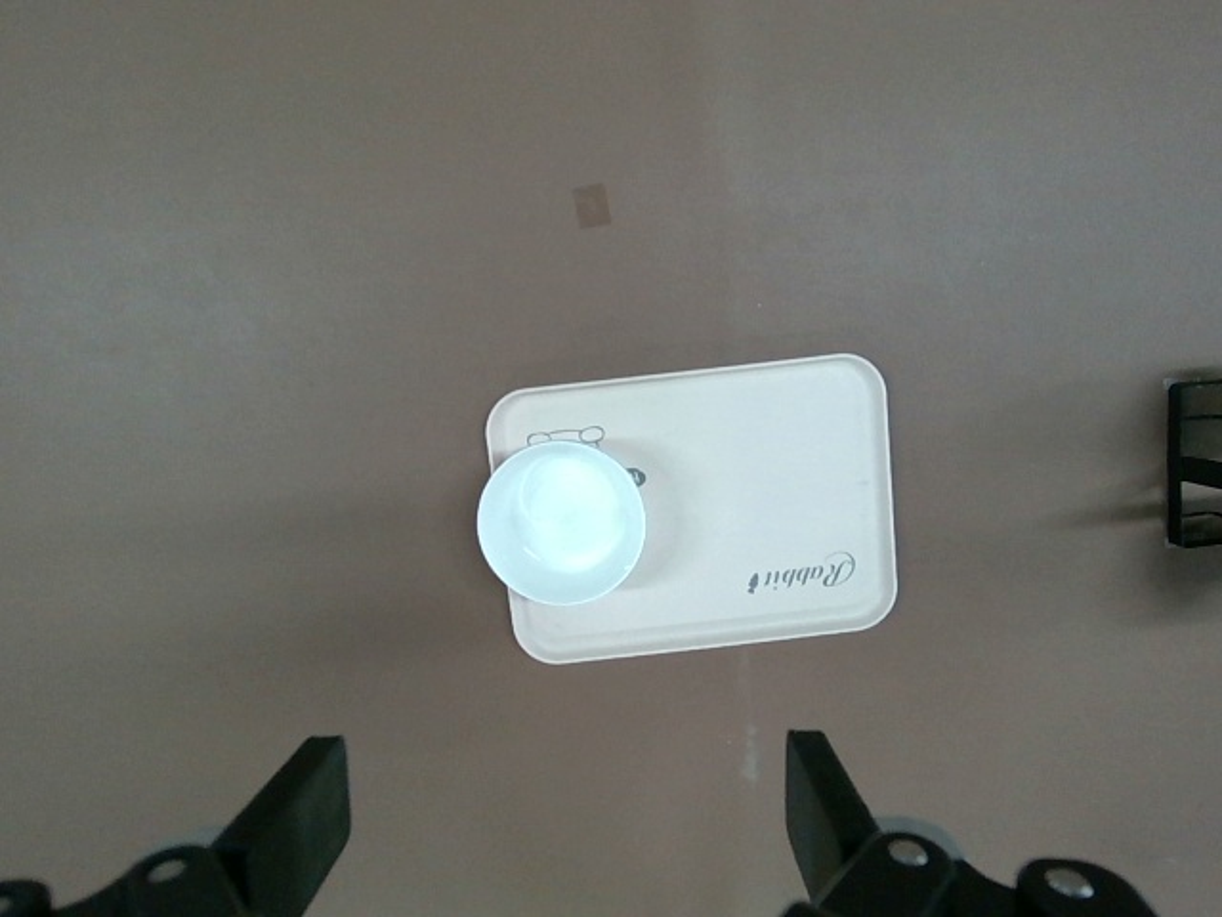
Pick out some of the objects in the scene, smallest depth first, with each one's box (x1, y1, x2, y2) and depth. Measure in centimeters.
1. white bowl: [477, 441, 645, 606]; 56.5 cm
2. white rectangular tray: [487, 355, 897, 663]; 57.7 cm

